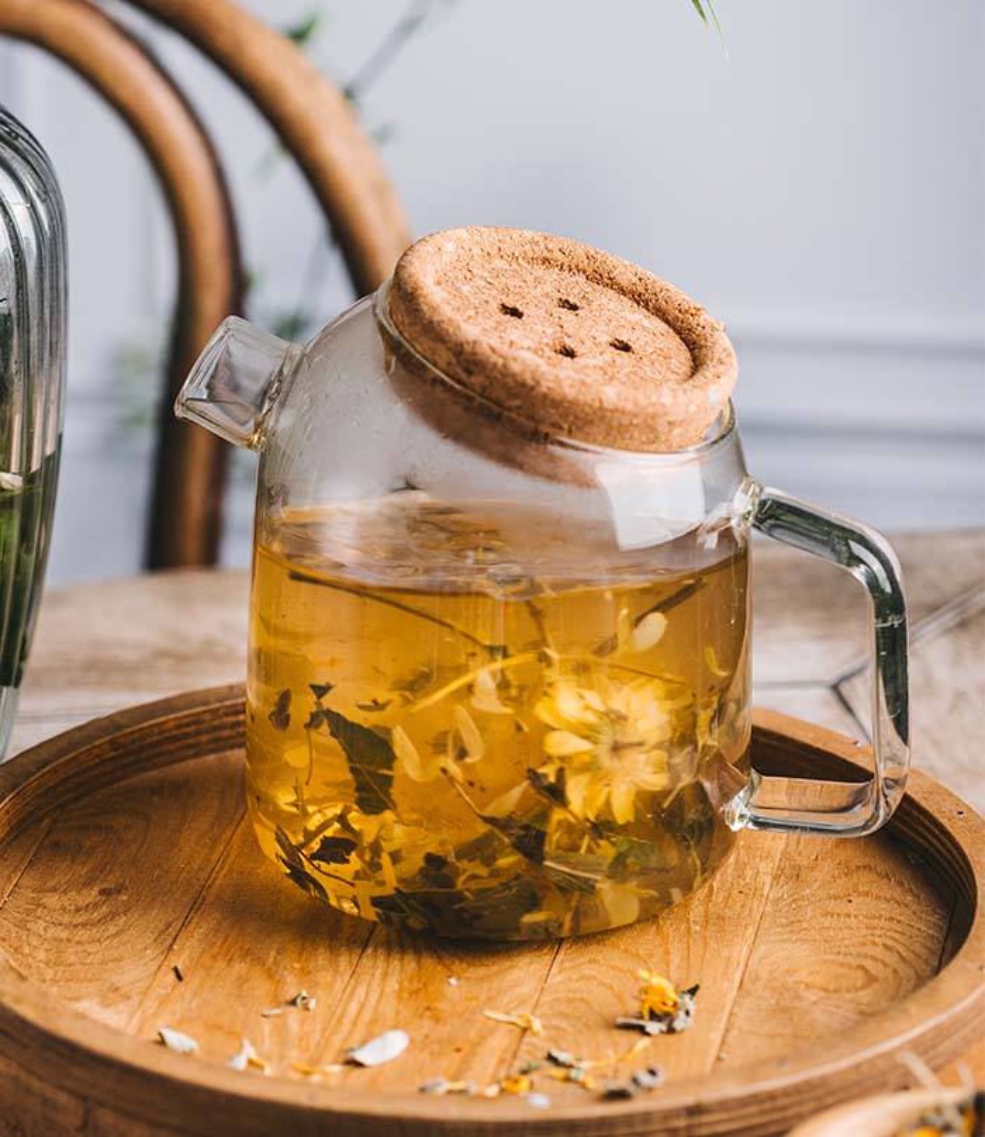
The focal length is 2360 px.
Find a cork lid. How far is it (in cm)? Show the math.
Location: (563, 338)
Opposite edges: (394, 273), (726, 400)
Size in the image = √((726 − 394)² + (400 − 273)²) = 355 px
Physical size ≈ 8.9 cm
Depth = focal length × physical size ÷ size in the image = 2360 × 8.9 ÷ 355 = 59.2 cm
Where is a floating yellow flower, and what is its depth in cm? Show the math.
Location: (607, 743)
Opposite edges: (594, 678), (625, 822)
Size in the image = √((625 − 594)² + (822 − 678)²) = 147 px
Physical size ≈ 3.7 cm
Depth = focal length × physical size ÷ size in the image = 2360 × 3.7 ÷ 147 = 59.4 cm
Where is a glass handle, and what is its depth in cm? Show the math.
Location: (887, 683)
Opposite edges: (839, 835), (844, 519)
Size in the image = √((844 − 839)² + (835 − 519)²) = 316 px
Physical size ≈ 8.2 cm
Depth = focal length × physical size ÷ size in the image = 2360 × 8.2 ÷ 316 = 61.2 cm
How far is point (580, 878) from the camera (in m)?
0.599
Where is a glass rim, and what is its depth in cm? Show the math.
Location: (549, 439)
Opposite edges: (375, 315), (704, 456)
Size in the image = √((704 − 375)² + (456 − 315)²) = 358 px
Physical size ≈ 9.2 cm
Depth = focal length × physical size ÷ size in the image = 2360 × 9.2 ÷ 358 = 60.6 cm
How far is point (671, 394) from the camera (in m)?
0.577
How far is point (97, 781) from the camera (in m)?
0.698
